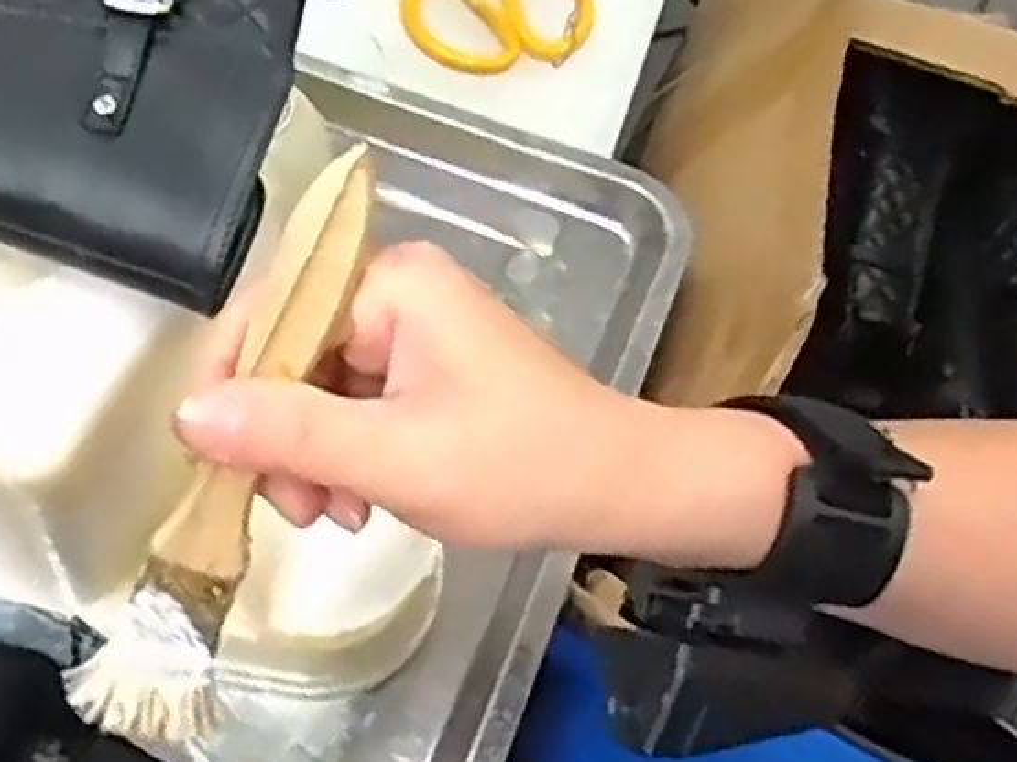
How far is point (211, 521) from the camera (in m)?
0.242
